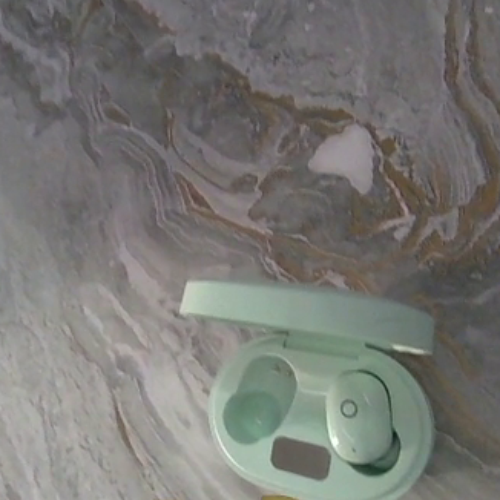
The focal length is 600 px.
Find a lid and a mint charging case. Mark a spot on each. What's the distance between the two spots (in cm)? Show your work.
Lid: pixel (286, 307), depth ≈ 12.1 cm
Mint charging case: pixel (269, 390), depth ≈ 15.9 cm
Gap in the image plane ≈ 2.2 cm
Depth gap = 15.9 - 12.1 = 3.8 cm
Distance = sqrt(gap in the image plane^2 + depth gap^2) = sqrt(2.2^2 + 3.8^2) = 4.4 cm
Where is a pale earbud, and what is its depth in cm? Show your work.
Location: (358, 399)
Opposite edges: (353, 371), (364, 464)
Size in the image = sqrt((364 - 353)^2 + (464 - 371)^2) = 94 px
Actual size ≈ 2.2 cm
Distance = focal length * actual size / size in the image = 600 * 2.2 / 94 = 14.0 cm
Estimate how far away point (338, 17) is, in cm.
18.5
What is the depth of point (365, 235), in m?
0.170
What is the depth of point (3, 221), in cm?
24.8
